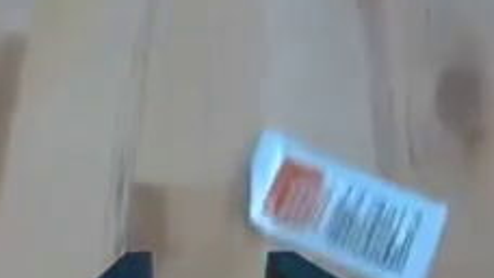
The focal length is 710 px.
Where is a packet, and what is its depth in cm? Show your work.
Location: (345, 218)
Edge pixels: (250, 175), (434, 252)
Apparent size = √((434 - 250)² + (252 - 175)²) = 199 px
Actual size ≈ 6.4 cm
Distance from the camera = focal length · actual size / apparent size = 710 · 6.4 / 199 = 22.8 cm
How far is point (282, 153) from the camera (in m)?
0.242
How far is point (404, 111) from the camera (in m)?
0.246
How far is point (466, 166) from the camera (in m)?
0.237
